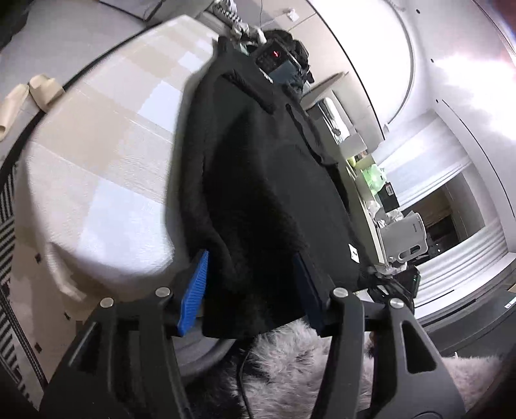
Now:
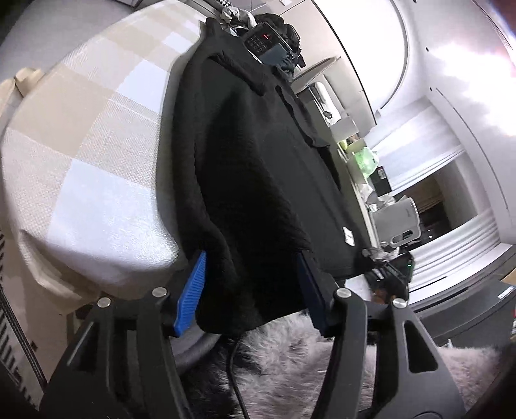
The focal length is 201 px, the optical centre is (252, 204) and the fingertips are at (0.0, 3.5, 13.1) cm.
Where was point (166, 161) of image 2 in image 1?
[175, 176]
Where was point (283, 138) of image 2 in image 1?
[291, 155]
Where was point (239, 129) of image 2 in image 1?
[247, 146]
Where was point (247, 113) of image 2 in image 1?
[256, 131]
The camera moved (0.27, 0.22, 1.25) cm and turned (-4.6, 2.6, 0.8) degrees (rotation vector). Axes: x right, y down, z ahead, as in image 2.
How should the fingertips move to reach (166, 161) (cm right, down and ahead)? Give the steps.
In image 1: (175, 176)
Lens distortion: small
Corrected for the turn = (175, 176) rotated by (4.6, -2.6, -0.8) degrees = (163, 160)
Parallax in x = 163 - 166 = -3 px, too small to triangulate
Depth by eye ~ 14.2 cm
Right of the camera ~ -6.6 cm
Down from the camera ~ -3.3 cm
From the fingertips = (right, down, depth) - fingertips = (-6.6, -3.3, 14.2) - (0.0, 3.5, 13.1) = (-6.6, -6.8, 1.1) cm
Is that point where the fingertips would close? no
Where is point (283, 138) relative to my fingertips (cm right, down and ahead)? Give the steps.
In image 1: (291, 155)
Lens distortion: small
Corrected for the turn = (291, 155) rotated by (4.6, -2.6, -0.8) degrees = (282, 137)
Parallax in x = 282 - 283 = -1 px, too small to triangulate
Depth by eye ~ 32.0 cm
Right of the camera ~ 5.2 cm
Down from the camera ~ -11.0 cm
From the fingertips = (right, down, depth) - fingertips = (5.2, -11.0, 32.0) - (0.0, 3.5, 13.1) = (5.2, -14.5, 18.9) cm
Is that point where the fingertips would close? no
